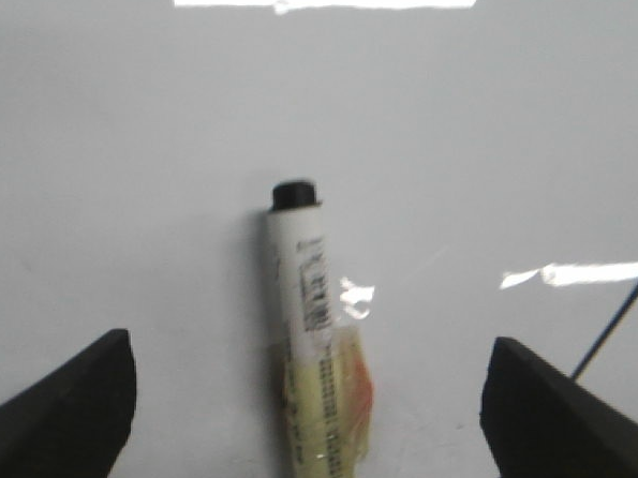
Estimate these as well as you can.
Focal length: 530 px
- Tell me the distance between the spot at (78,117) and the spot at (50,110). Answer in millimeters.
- 8mm.
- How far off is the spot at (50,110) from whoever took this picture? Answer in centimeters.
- 15.8cm.
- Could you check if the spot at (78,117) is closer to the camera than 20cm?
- Yes.
